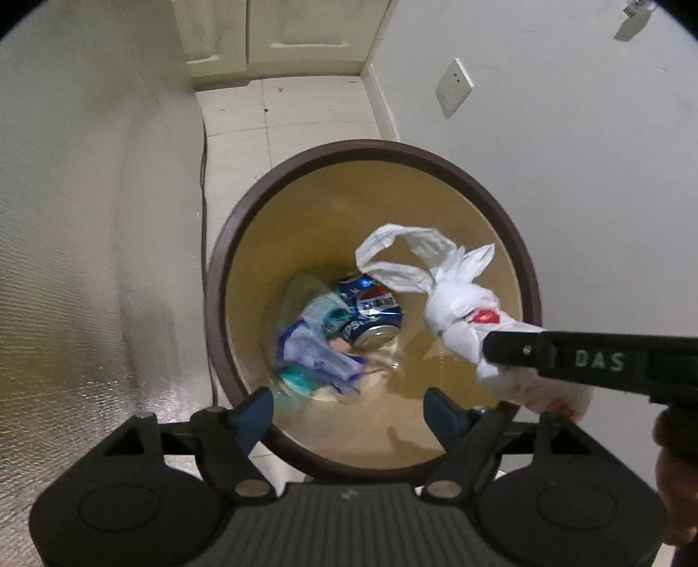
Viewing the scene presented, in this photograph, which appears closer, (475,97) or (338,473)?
(338,473)

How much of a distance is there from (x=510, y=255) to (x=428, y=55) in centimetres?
57.3

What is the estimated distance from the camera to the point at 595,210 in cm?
30.4

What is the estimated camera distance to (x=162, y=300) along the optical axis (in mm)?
395

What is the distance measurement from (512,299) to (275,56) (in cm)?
88.8

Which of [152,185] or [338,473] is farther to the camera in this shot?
[152,185]

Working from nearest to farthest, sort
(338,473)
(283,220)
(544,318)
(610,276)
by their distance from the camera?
(338,473) < (283,220) < (610,276) < (544,318)

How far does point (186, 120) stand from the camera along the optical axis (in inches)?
21.30

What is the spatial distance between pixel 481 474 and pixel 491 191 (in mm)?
540

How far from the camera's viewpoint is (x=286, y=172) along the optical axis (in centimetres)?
20.6

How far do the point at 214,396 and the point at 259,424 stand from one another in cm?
55.8

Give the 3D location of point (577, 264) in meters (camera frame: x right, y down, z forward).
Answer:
(0.308, -0.071, 0.354)

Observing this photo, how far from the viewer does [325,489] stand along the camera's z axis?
0.198ft

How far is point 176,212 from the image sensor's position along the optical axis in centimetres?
47.8

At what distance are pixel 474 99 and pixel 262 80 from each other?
2.121 feet

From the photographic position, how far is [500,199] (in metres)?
0.475

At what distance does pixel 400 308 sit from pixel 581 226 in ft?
0.912

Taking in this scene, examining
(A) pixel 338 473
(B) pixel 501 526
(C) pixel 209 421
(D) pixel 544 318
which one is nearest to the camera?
(B) pixel 501 526

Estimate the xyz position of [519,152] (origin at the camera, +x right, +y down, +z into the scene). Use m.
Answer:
(0.261, -0.253, 0.400)

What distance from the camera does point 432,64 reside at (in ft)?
1.684

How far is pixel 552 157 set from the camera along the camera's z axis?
1.133 ft

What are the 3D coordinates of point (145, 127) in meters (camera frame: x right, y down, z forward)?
(-0.281, -0.265, 0.329)

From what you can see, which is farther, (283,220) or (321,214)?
(321,214)
